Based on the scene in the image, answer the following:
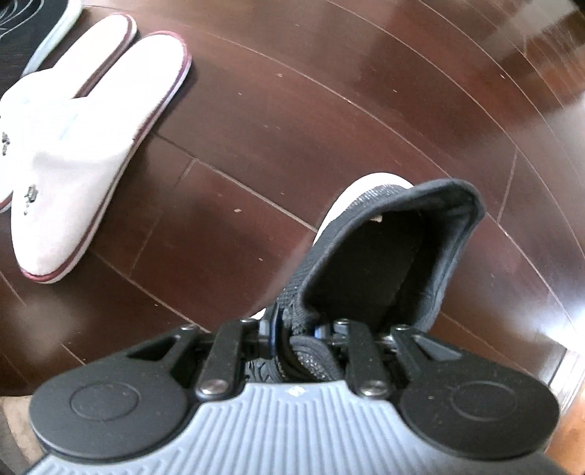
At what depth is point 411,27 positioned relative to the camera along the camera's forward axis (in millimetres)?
238

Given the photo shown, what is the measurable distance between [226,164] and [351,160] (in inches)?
4.34

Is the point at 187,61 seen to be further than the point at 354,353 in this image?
Yes

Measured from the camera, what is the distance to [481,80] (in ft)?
0.816

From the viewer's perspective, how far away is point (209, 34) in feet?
0.709

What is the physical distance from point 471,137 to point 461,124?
19 millimetres

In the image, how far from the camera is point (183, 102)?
21.6 centimetres

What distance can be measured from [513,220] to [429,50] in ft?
0.777

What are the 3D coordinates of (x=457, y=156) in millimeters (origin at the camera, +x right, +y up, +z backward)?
(175, 94, -244)

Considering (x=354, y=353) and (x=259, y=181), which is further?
(x=259, y=181)

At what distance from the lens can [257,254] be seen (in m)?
0.224

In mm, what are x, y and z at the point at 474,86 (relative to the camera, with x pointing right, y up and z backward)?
(231, 204, -247)

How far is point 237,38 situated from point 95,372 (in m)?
0.301

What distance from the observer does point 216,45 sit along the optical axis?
217 mm

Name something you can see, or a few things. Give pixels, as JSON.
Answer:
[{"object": "slippers", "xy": [84, 145]}, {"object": "grey sneaker", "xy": [387, 255]}]

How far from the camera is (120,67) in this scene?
0.208 m

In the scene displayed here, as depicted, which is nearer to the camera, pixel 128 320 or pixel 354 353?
pixel 354 353

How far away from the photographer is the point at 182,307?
8.62 inches
